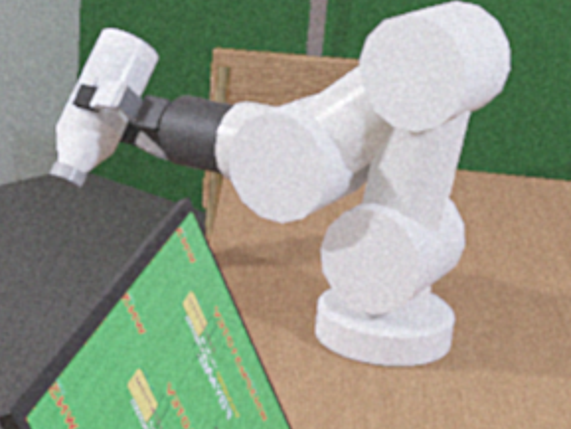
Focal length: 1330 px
Question: What's the depth of the bottle at (103, 125) in this frame?
a) 129.5 centimeters
b) 203.8 centimeters
c) 82.2 centimeters
d) 320.8 centimeters
Answer: a

Question: what is distance of the spot at (402, 139) to the camera
a) 238.9 centimeters
b) 113.0 centimeters
Answer: b

Question: Which has the larger distance to the camera, the spot at (336, 68) or the spot at (394, 291)?
a) the spot at (394, 291)
b) the spot at (336, 68)
Answer: b

Question: the depth at the spot at (309, 226)?
a) 212.8 centimeters
b) 151.2 centimeters
Answer: b

Question: So how far is the spot at (394, 291) from the spot at (402, 139)?
a) 13.2 centimeters
b) 19.1 centimeters
Answer: a

Question: Give me the depth of the spot at (374, 236).
a) 28.6 centimeters
b) 114.7 centimeters
c) 57.3 centimeters
d) 229.6 centimeters
Answer: b

Question: Is the spot at (236, 404) less than 52 centimeters away from where the picture was taken?
a) No
b) Yes
Answer: a

